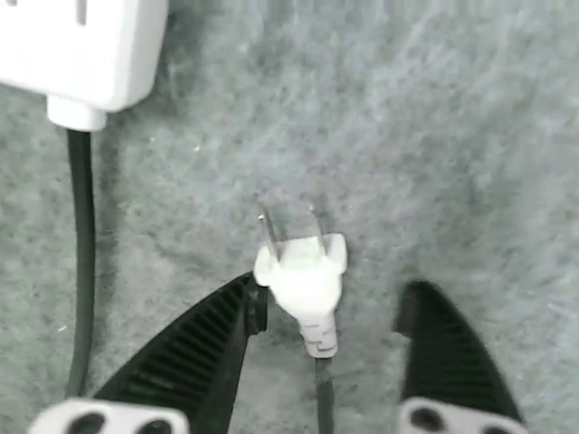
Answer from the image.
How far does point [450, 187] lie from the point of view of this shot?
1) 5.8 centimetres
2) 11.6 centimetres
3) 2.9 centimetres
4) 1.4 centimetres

2

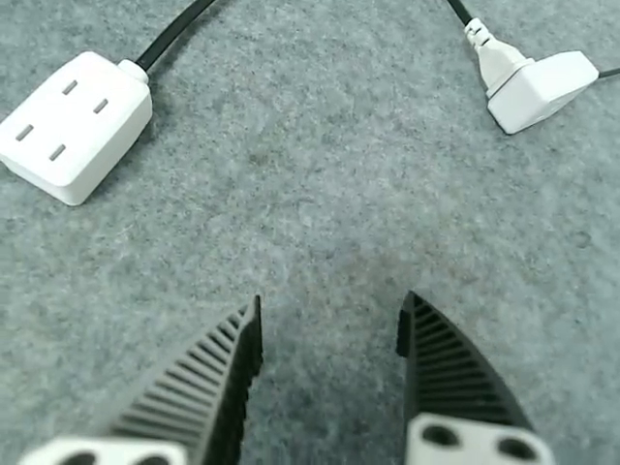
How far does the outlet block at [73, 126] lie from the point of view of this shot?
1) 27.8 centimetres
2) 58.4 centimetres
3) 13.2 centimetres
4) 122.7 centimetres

3

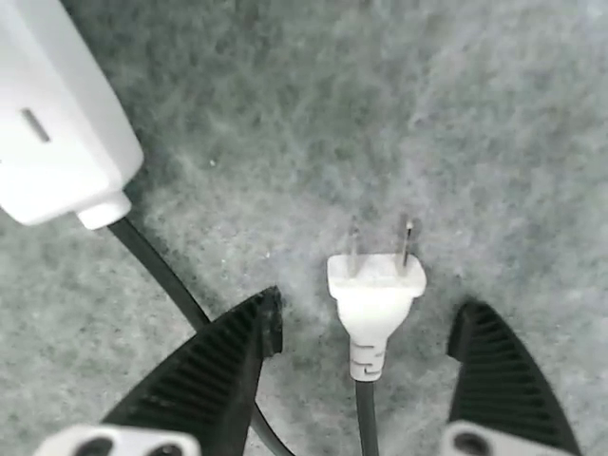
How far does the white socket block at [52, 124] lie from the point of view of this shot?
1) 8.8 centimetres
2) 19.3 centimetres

1

